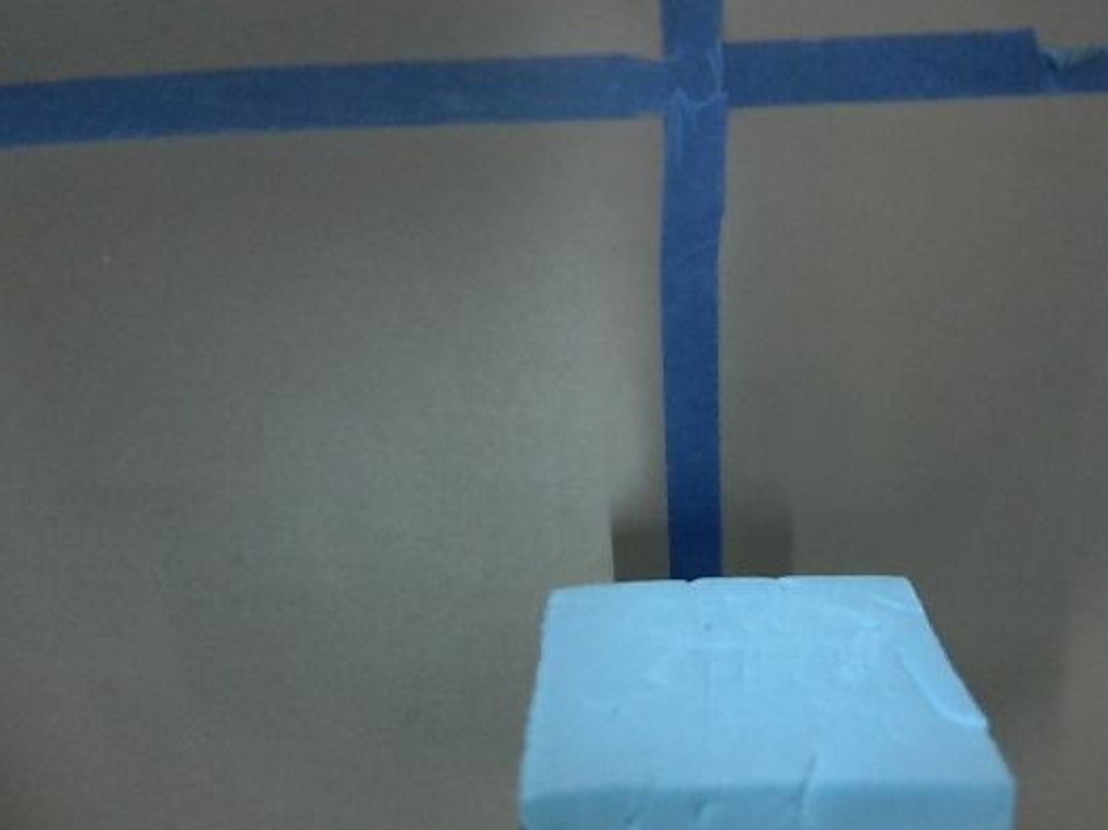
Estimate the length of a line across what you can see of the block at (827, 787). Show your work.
Real span: about 5.7 cm
Opposite edges: (521, 787), (1012, 787)
Span in the image = 1012 - 521 = 491 px
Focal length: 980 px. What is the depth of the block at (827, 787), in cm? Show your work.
Depth = focal length * real span / span in the image = 980 * 5.7 / 491 = 11.4 cm
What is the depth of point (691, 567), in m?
0.187
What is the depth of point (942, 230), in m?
0.164
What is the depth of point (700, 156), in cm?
16.2
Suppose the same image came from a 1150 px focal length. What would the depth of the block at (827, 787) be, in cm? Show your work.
Depth = focal length * real span / span in the image = 1150 * 5.7 / 491 = 13.4 cm
